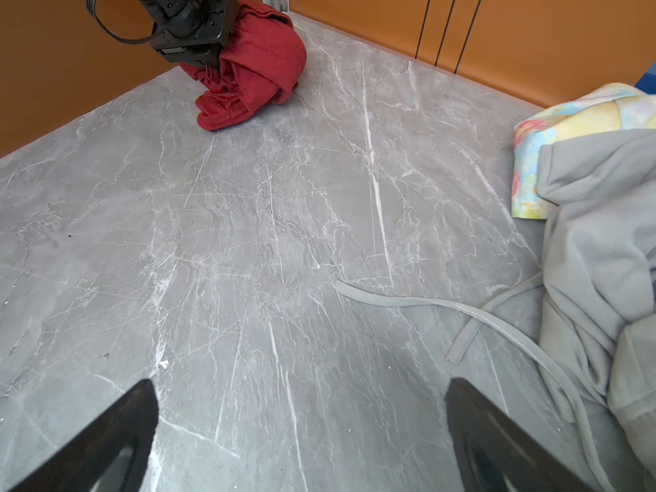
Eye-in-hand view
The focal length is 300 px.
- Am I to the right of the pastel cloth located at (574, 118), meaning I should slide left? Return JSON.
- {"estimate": false}
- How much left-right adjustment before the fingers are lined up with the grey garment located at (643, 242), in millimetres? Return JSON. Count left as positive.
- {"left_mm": -239}
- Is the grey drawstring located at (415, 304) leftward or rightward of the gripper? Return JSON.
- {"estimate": "right"}
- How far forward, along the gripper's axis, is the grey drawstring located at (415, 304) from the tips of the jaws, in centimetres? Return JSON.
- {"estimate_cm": 13.7}
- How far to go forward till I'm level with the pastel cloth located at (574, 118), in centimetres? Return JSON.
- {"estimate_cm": 21.0}
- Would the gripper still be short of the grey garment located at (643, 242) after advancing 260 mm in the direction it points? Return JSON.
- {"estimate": false}
